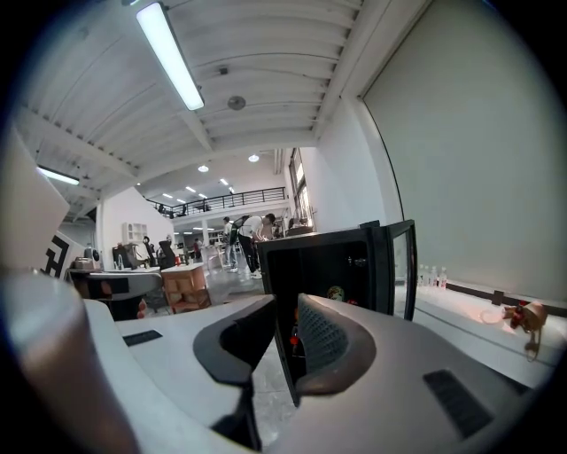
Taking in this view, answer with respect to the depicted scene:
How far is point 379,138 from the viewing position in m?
1.177

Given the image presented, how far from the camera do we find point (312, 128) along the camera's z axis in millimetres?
2273

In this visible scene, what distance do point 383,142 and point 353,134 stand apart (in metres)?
0.363

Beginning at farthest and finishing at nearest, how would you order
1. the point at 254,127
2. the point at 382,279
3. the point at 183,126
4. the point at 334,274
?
the point at 254,127, the point at 183,126, the point at 334,274, the point at 382,279

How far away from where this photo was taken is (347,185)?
1751 mm

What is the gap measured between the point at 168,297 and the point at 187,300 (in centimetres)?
33.2

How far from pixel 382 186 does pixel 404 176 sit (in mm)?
264

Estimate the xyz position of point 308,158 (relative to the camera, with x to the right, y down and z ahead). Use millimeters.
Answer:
(592, -1817, 3169)

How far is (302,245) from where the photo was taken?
1.384ft

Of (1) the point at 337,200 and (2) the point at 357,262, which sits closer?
(2) the point at 357,262

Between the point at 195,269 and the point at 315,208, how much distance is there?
9.413ft

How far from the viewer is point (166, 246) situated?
7.464 ft

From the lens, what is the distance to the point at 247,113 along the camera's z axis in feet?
5.592

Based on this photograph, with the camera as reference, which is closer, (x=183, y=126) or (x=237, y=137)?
(x=183, y=126)

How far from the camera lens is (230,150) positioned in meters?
2.161

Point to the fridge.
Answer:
(327, 267)

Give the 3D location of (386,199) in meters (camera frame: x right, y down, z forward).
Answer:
(1.019, -0.307, 1.153)

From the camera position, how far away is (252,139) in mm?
2198
